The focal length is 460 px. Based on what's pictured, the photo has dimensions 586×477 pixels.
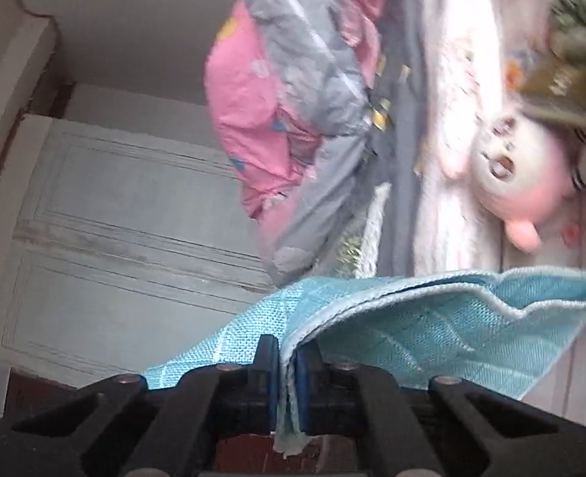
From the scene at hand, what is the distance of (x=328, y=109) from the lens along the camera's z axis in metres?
1.003

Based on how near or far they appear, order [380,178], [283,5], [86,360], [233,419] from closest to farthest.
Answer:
[233,419], [380,178], [283,5], [86,360]

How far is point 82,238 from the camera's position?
9.104 feet

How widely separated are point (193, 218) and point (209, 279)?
406mm

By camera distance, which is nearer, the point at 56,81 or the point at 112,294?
the point at 112,294

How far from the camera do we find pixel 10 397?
2532 mm

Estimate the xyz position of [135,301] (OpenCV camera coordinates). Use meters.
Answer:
(-0.972, 0.391, 2.725)

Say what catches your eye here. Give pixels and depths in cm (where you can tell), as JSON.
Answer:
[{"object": "white door", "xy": [128, 231], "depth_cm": 282.7}, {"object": "light blue towel", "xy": [437, 324]}]

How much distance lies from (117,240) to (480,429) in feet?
9.729

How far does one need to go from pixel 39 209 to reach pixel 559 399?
3.168 m

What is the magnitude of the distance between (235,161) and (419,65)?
878 millimetres

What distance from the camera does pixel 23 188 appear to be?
2818 mm

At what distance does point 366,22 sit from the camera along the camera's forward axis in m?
1.092

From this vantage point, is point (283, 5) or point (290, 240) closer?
point (283, 5)

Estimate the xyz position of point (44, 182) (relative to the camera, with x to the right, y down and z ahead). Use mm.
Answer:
(-1708, -388, 2844)

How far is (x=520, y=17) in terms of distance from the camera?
424 mm

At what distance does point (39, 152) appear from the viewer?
2896 mm

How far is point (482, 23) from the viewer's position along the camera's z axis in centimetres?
48.0
